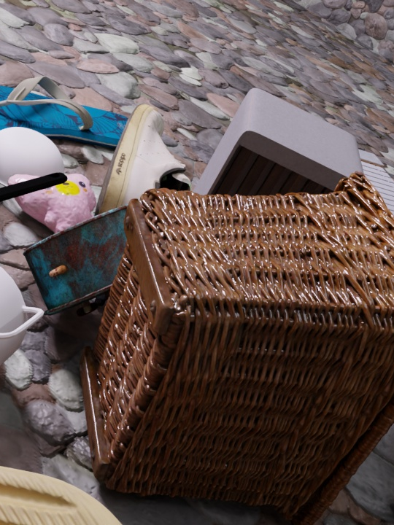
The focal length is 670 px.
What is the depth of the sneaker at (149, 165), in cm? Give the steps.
Opposite edges: (96, 207), (190, 181)
True size parallel to the image plane ≈ 12.3 cm
Size in the image = sqrt((190 - 96)^2 + (207 - 181)^2) = 98 px
Depth = focal length * true size / size in the image = 670 * 12.3 / 98 = 84.1 cm
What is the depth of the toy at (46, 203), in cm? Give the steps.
Opposite edges: (14, 199), (96, 199)
True size parallel to the image plane ≈ 8.9 cm
Size in the image = 96 - 14 = 82 px
Depth = focal length * true size / size in the image = 670 * 8.9 / 82 = 72.7 cm
